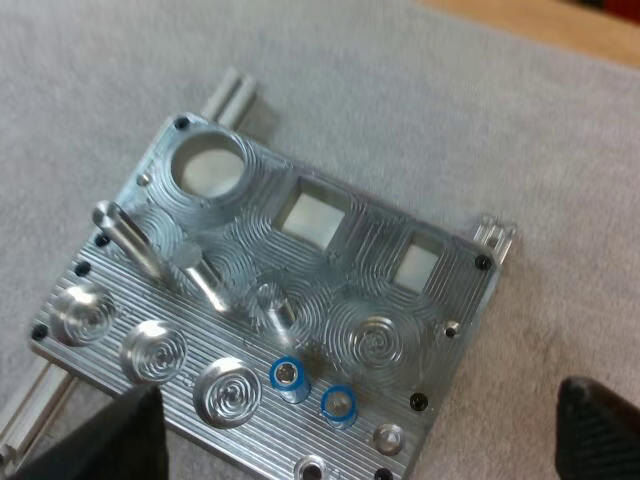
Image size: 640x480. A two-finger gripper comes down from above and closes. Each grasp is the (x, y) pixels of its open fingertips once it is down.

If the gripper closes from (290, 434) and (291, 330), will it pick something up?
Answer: Yes

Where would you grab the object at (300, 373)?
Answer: [[263, 405], [320, 358]]

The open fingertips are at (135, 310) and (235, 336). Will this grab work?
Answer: No

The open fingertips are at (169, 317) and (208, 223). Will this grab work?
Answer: Yes

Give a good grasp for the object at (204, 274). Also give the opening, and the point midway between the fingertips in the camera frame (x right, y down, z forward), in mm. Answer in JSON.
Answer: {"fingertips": [[175, 293], [226, 253]], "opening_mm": 38, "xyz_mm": [-76, 14, 364]}

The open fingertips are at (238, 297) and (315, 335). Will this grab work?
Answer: Yes

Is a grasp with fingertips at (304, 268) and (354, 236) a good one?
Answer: No

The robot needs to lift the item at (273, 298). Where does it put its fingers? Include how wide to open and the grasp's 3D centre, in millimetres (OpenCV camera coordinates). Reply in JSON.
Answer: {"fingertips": [[252, 329], [303, 294]], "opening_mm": 36, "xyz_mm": [-29, 37, 358]}

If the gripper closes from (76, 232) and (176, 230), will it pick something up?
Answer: Yes

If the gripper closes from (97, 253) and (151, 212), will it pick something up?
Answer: Yes

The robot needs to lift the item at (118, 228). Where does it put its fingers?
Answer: [[102, 256], [152, 214]]

